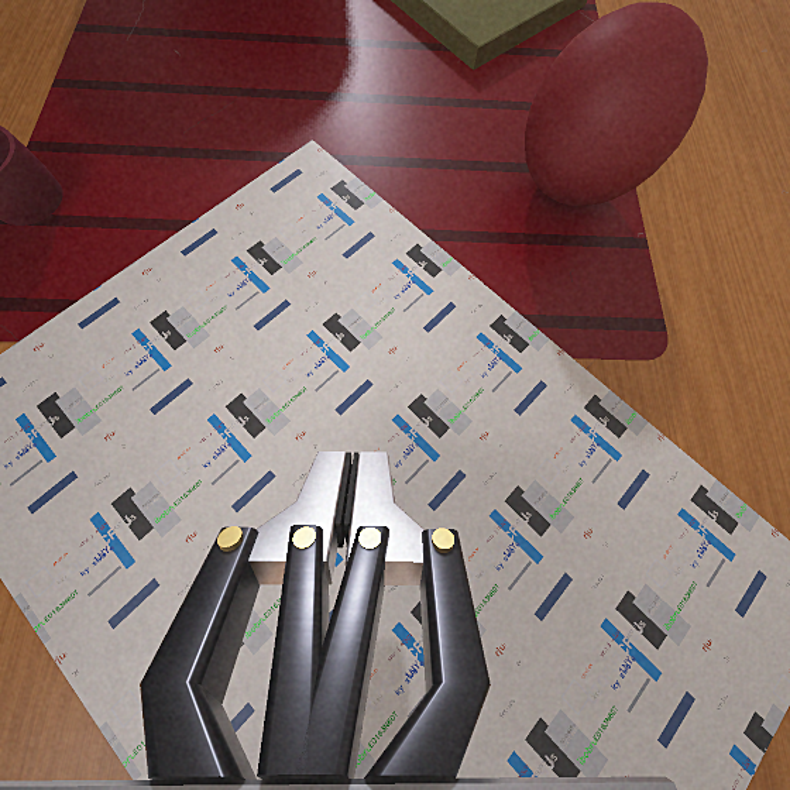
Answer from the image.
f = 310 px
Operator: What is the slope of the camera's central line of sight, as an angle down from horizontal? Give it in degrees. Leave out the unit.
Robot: 76
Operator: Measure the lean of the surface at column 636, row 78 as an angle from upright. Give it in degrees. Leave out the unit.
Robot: 53
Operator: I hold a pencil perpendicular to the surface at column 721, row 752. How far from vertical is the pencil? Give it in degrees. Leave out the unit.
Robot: 0
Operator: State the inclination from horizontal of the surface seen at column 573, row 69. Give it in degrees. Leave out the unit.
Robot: 52
